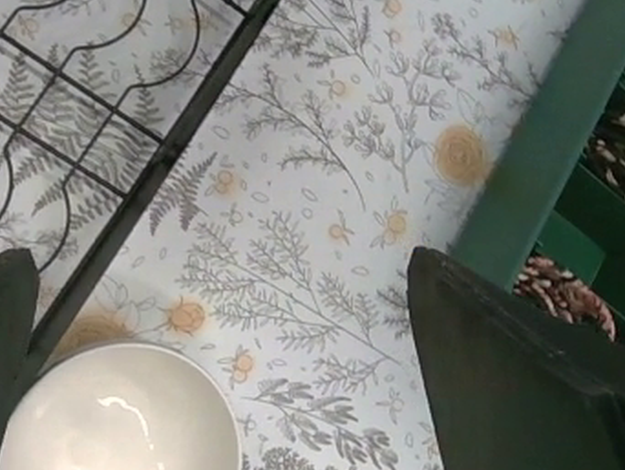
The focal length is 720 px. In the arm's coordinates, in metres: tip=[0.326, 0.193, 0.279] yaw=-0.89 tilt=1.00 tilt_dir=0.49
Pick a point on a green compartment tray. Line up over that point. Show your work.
Green compartment tray: pixel (622, 53)
Going straight down, the gripper lands at: (98, 254)
Offset right in the image ≈ 0.297 m
Offset up in the image ≈ 0.117 m
Image right, in the arm's axes = (cos(yaw), sin(yaw)) = (cos(-0.89), sin(-0.89)) = (0.629, -0.777)
Image up, in the arm's axes = (-sin(yaw), cos(yaw)) = (0.777, 0.629)
Move = offset right * image right + offset up * image up = 0.297 * (0.629, -0.777) + 0.117 * (0.777, 0.629) = (0.278, -0.157) m
Target = tip + move = (0.326, 0.193) + (0.278, -0.157) = (0.604, 0.036) m
Length of the move = sqrt(0.278^2 + (-0.157)^2) = 0.319 m
Lined up before moving (within 0.02 m)? 0.319 >= 0.02, so no
